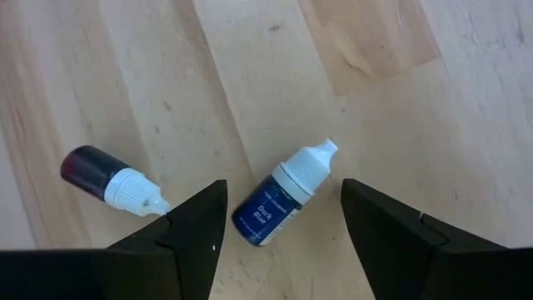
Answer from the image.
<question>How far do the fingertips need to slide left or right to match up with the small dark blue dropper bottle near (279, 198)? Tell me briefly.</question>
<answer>From here, 0.5 cm left.</answer>
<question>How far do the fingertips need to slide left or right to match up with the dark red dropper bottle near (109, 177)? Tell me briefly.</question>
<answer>From here, 7.7 cm left.</answer>
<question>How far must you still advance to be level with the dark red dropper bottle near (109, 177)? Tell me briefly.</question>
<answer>0.8 cm.</answer>
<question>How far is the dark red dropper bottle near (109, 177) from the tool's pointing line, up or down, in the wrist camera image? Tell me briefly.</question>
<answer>0.4 cm up.</answer>
